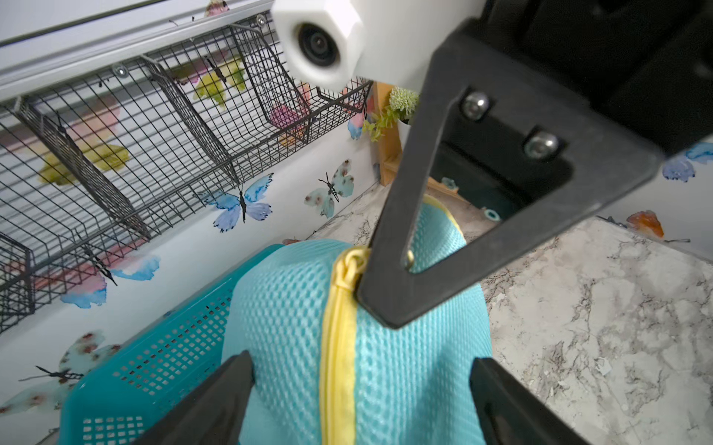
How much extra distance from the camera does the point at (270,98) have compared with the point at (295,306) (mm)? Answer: Approximately 340 millimeters
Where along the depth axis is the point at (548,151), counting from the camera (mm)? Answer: Approximately 62 millimeters
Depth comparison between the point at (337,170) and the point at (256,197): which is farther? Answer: The point at (337,170)
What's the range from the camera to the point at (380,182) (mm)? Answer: Approximately 693 millimeters
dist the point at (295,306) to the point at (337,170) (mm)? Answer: Approximately 547 millimeters
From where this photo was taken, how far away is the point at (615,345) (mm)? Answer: Approximately 382 millimeters
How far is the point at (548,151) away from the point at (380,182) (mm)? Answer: Approximately 639 millimeters
